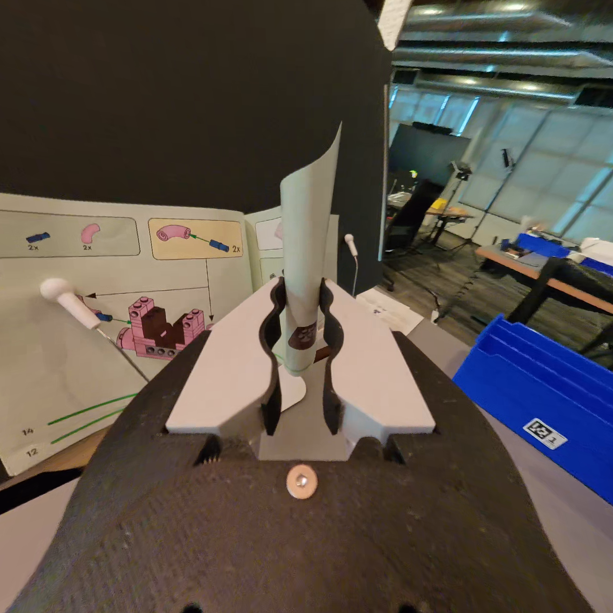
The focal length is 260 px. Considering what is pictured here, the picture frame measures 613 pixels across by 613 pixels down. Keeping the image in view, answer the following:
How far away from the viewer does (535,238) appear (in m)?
1.982

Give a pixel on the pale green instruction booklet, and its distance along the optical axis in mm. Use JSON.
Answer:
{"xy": [132, 298], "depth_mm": 130}

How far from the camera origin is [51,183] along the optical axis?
0.106 meters

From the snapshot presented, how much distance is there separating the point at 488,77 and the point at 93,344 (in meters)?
7.325

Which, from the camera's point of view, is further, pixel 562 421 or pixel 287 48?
pixel 562 421

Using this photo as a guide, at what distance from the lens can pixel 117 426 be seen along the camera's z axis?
6.4 centimetres

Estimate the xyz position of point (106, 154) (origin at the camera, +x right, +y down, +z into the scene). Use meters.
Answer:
(-0.091, -0.069, 0.117)

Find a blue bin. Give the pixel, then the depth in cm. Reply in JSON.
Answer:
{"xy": [530, 381], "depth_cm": 37.6}

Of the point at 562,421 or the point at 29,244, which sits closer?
the point at 29,244

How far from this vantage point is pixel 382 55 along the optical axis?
0.287 metres

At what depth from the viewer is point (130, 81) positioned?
0.391 feet

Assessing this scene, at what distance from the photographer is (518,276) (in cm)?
145.4

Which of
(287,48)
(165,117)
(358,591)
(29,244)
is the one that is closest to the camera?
(358,591)

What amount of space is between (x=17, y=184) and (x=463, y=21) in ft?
18.328

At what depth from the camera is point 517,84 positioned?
4.593 meters

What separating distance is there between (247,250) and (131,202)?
70mm

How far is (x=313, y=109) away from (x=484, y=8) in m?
5.313

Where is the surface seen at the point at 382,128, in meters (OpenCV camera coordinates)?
(0.094, -0.220, 0.318)

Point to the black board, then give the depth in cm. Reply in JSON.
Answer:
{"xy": [199, 99], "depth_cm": 14.3}

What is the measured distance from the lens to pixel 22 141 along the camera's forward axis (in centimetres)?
9.8
